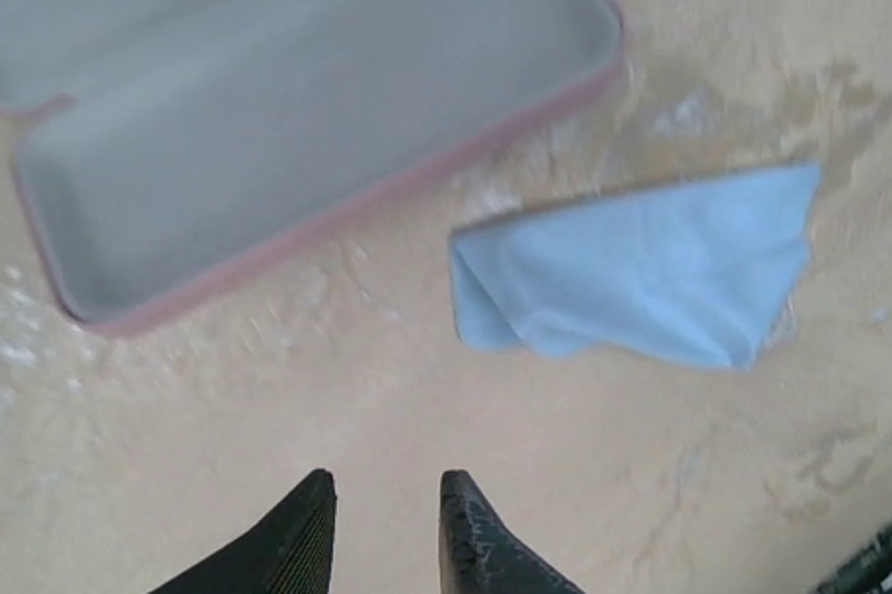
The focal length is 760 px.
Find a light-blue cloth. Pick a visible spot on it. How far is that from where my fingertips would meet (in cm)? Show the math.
Where the fingertips would meet: pixel (388, 489), depth ≈ 14.8 cm
Light-blue cloth: pixel (682, 271), depth ≈ 27.9 cm
Forward = object depth − fingertip depth = 27.9 − 14.8 = 13.1 cm
Right of the fingertips ≈ 10.1 cm
Down from the fingertips ≈ -5.8 cm
Total distance = √(forward² + right² + down²) = √(13.1² + 10.1² + (-5.8)²) = 17.5 cm
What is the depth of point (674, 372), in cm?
30.5
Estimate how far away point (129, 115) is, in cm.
22.1
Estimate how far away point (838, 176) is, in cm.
28.2
